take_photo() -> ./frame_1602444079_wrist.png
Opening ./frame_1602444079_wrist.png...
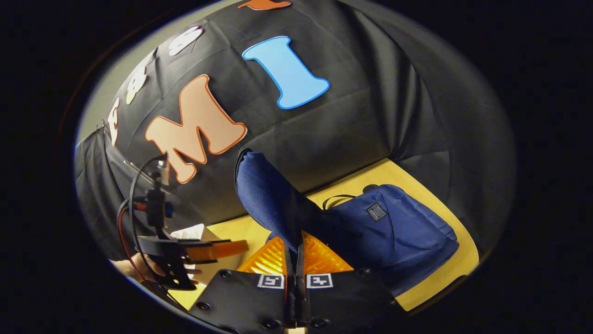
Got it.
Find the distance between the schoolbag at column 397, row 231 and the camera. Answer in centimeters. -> 22.8cm or so.
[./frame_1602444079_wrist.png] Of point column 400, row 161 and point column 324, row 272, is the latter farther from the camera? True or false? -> false
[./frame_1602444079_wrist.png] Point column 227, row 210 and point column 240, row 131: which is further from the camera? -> My answer is point column 227, row 210.
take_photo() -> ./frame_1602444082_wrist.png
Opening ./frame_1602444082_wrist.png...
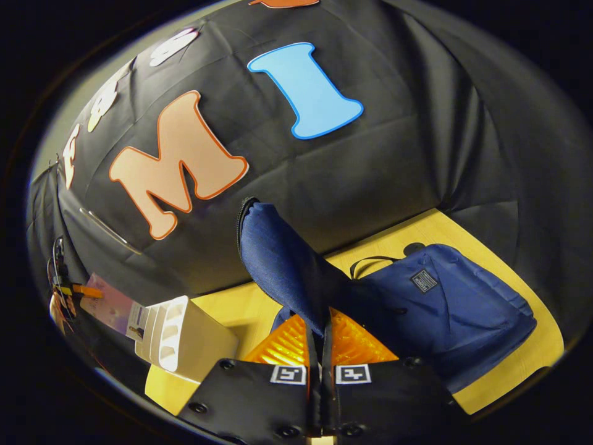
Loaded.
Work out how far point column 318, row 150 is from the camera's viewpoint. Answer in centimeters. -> It's roughly 42.4cm from the lens.
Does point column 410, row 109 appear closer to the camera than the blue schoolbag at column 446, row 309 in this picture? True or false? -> false
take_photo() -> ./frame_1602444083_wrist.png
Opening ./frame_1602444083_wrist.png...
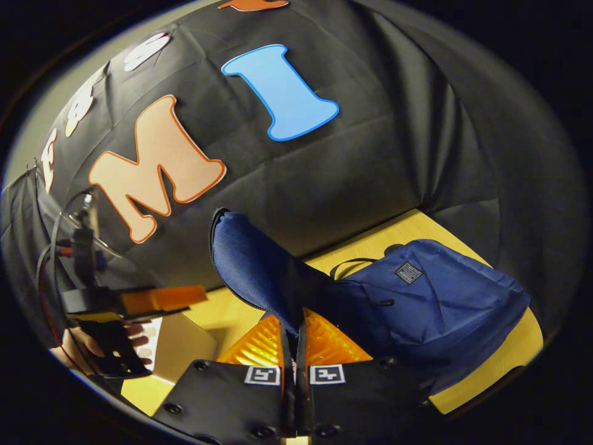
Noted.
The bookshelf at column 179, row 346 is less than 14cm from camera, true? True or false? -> false
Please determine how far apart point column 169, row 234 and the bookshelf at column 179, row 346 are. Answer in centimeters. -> Best guess: 36.9cm.
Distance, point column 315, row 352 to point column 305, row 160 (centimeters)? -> I get 42.7cm.
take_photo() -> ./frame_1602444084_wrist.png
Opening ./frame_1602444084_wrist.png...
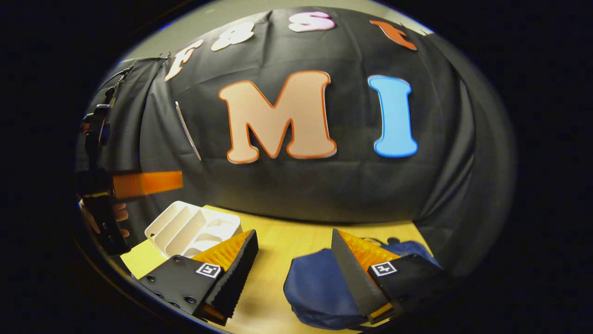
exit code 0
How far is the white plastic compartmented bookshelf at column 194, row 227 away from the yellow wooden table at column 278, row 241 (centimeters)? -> It comes to 35.1cm.
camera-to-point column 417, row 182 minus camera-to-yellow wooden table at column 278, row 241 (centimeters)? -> About -13.7cm.
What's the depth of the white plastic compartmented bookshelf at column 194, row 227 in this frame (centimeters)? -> 42.6cm, roughly.
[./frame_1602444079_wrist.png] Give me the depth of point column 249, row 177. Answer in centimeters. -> Roughly 12.0cm.
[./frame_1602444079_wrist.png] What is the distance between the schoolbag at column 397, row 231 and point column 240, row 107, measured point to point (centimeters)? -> ~56.9cm
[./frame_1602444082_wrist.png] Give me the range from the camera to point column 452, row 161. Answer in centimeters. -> Estimated at 39.4cm.
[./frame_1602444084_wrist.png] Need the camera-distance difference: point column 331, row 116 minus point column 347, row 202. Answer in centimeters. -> Around -10.3cm, I think.
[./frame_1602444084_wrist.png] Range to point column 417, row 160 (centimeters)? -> Depth: 41.3cm.
